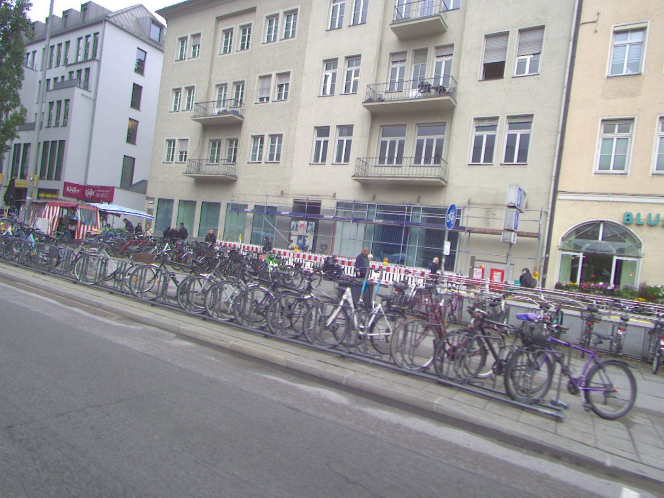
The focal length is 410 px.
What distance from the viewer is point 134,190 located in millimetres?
39890

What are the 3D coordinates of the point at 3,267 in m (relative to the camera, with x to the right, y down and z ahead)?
(-8.10, 0.45, 10.51)

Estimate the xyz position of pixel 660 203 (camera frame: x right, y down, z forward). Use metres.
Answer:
(12.90, -1.70, 15.54)

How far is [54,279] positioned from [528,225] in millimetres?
17493

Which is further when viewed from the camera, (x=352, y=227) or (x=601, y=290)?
(x=352, y=227)

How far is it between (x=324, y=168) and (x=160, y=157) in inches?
633

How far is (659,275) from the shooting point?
15.3m

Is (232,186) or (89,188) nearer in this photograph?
(232,186)

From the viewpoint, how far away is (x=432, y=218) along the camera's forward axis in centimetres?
2031

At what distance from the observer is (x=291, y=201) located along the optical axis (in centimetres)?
2570

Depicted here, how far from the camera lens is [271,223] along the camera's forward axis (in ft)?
81.7

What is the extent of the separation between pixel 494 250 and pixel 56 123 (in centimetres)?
4060

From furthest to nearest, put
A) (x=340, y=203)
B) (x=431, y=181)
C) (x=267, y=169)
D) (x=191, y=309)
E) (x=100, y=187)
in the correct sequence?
(x=100, y=187), (x=267, y=169), (x=340, y=203), (x=431, y=181), (x=191, y=309)

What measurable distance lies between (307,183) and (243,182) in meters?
5.34

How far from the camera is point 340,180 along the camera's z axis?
23818 mm

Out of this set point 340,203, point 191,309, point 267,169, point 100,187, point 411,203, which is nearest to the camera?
point 191,309

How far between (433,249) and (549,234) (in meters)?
5.10

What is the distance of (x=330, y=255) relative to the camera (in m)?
23.6

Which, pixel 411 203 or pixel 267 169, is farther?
pixel 267 169

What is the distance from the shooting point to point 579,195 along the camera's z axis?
55.9 ft

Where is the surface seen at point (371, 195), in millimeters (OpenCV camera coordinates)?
(2187, -2820, 22626)

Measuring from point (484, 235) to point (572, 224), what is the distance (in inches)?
146

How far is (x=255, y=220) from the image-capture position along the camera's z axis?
84.1ft
